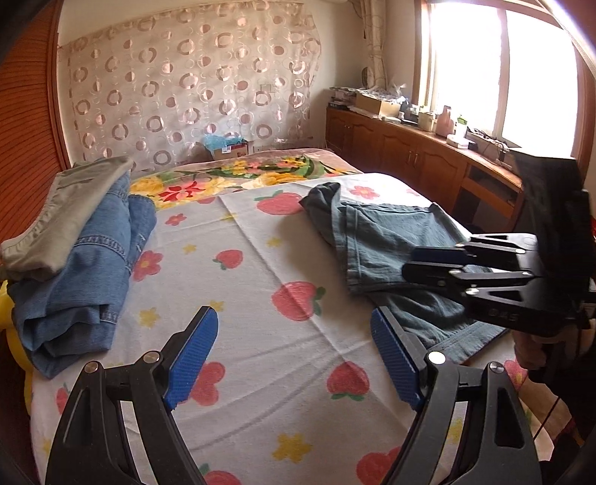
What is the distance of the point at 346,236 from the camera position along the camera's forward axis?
0.867 feet

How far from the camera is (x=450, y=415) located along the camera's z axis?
0.124 feet

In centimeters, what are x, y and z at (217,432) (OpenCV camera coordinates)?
(-5.7, 13.6, 11.9)

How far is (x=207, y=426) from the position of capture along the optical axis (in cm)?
12.2

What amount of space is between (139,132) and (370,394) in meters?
2.111

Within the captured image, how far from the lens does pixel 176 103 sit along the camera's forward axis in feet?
4.718

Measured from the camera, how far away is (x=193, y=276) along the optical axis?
0.241 meters

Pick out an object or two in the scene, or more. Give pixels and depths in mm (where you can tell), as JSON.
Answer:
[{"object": "wooden counter", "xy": [431, 156], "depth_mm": 1193}, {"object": "floral blanket", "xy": [242, 175], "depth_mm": 1114}, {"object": "grey-green garment", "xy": [69, 209]}]

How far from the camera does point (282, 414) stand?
0.136 meters

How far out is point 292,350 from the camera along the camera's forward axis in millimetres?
180

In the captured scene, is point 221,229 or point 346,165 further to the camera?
point 346,165

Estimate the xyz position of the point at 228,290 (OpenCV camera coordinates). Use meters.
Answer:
(-0.071, 0.049, 0.228)

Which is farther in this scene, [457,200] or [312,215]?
[457,200]

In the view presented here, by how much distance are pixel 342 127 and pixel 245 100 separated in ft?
2.868

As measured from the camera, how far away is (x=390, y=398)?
0.144 m

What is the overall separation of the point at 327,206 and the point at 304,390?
219mm

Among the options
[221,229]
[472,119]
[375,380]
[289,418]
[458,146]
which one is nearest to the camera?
[289,418]

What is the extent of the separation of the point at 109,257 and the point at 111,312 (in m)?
0.056
